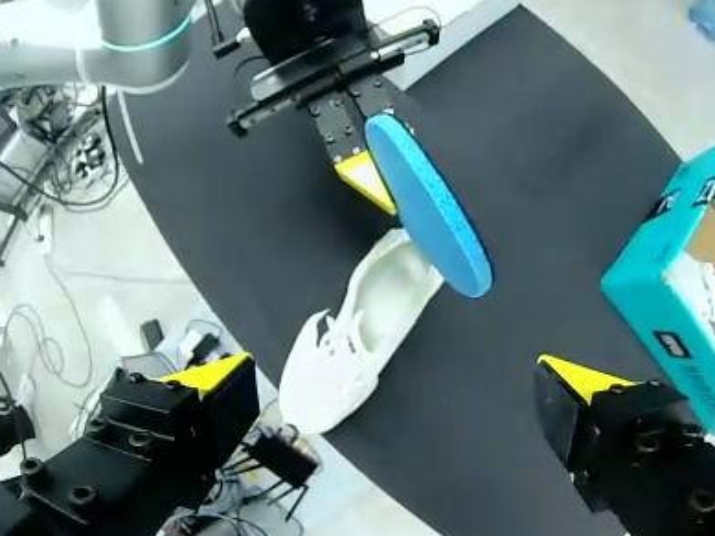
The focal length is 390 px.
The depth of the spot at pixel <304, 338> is 483mm.
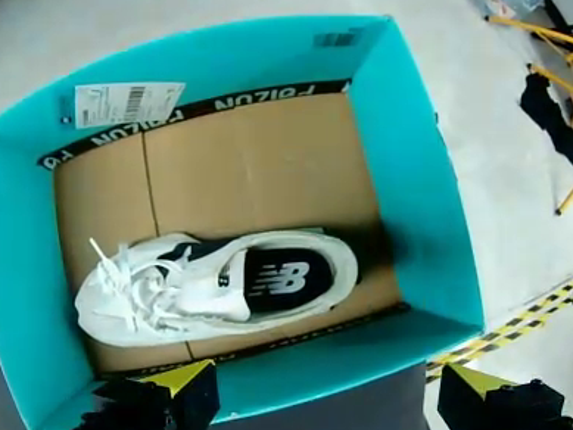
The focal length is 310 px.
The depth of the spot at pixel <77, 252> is 321mm.
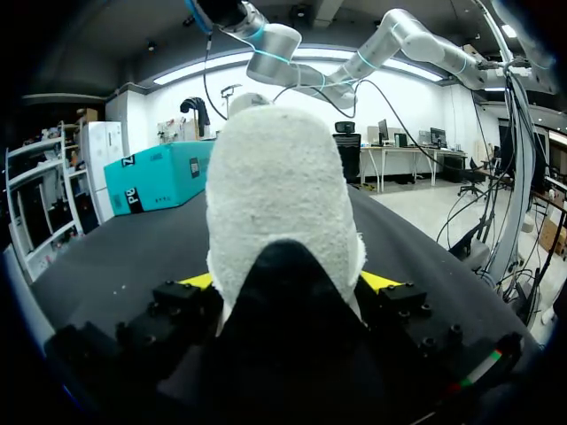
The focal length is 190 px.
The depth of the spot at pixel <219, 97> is 2711mm.
